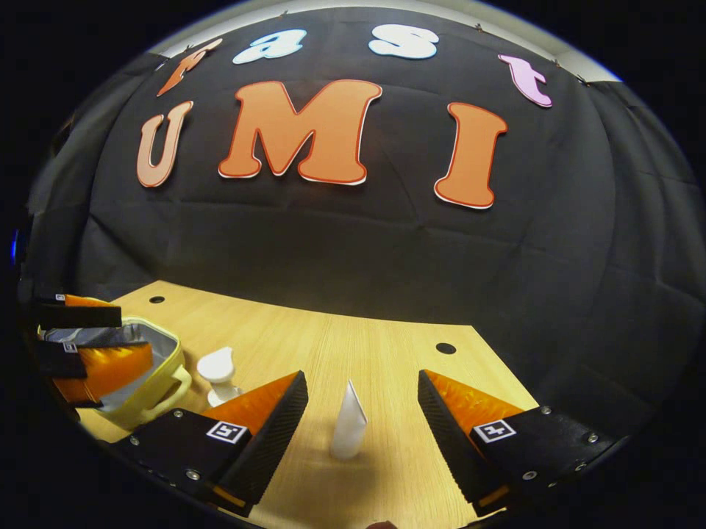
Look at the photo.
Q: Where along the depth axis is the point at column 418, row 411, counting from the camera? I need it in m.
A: About 0.319 meters.
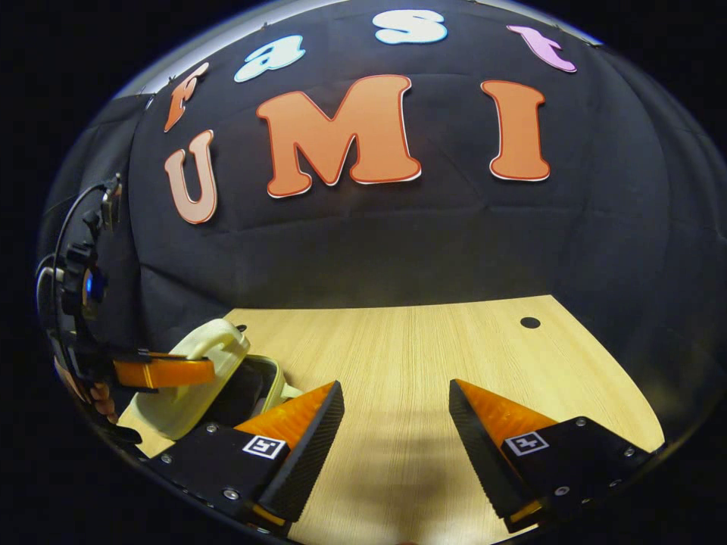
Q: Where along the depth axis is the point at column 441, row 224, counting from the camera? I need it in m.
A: About 0.523 meters.
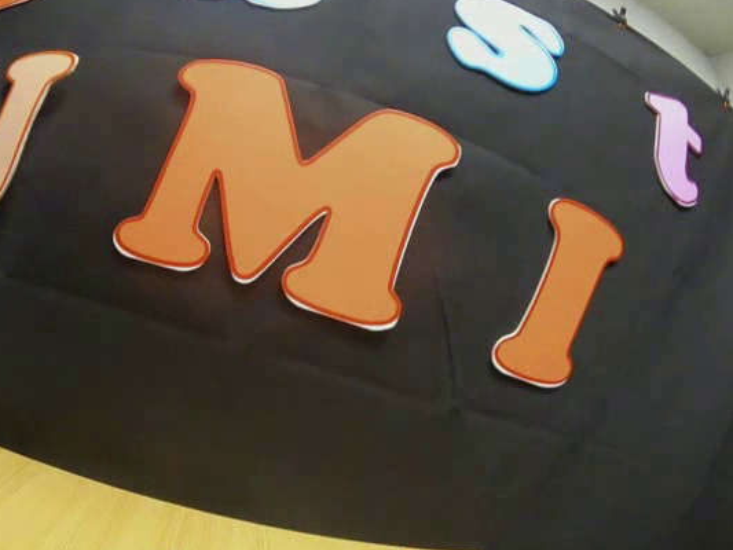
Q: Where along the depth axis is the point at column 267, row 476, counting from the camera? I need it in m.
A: About 0.536 meters.
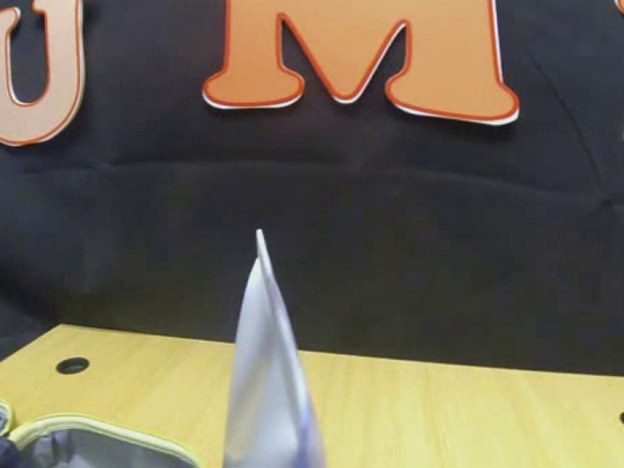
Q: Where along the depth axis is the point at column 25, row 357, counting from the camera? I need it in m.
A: About 0.567 meters.
